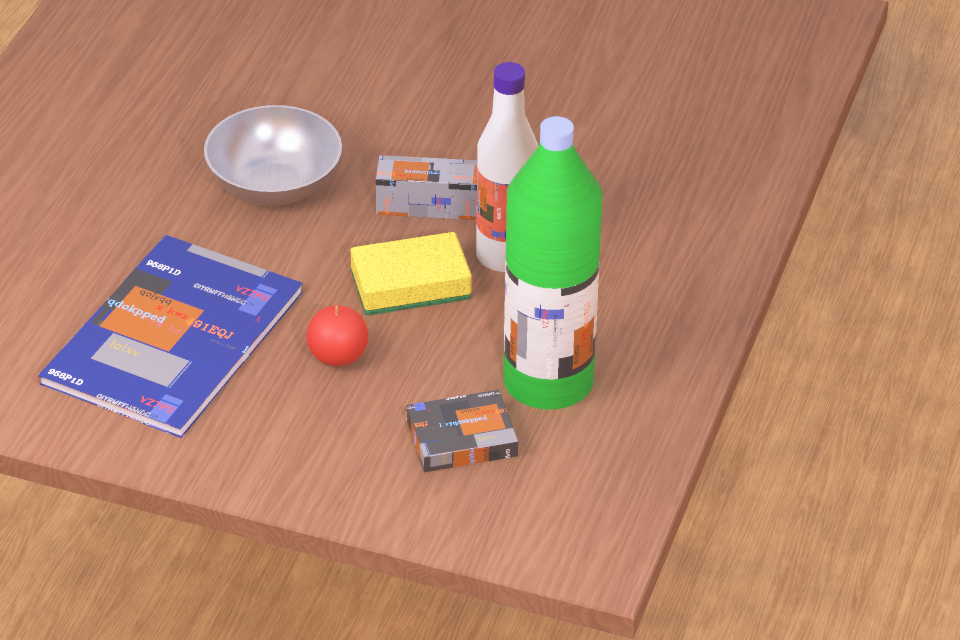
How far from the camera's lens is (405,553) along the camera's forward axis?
106.85 inches

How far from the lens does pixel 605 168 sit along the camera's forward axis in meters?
3.127

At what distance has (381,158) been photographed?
10.039ft

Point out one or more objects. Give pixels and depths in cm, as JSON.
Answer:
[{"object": "bowl", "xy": [273, 154], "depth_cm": 312.8}, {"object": "bottle", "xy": [501, 162], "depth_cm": 291.0}]

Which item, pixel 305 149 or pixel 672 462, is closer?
pixel 672 462

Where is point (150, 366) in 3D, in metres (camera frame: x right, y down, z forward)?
(-0.319, 0.045, 2.877)

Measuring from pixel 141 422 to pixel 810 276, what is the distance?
1598mm

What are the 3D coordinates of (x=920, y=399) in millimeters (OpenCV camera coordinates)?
(596, 108, 4030)

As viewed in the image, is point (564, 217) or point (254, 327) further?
point (254, 327)

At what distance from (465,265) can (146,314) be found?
31.9 cm

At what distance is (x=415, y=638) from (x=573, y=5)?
0.853m

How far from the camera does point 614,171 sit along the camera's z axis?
312.3 centimetres

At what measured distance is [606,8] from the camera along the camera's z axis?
3.337 metres

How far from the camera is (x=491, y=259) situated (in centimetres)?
299.7

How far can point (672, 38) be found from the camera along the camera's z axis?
10.815 feet

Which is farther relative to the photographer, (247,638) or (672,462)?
(247,638)

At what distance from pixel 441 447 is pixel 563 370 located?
14.1cm

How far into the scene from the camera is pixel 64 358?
2885 millimetres
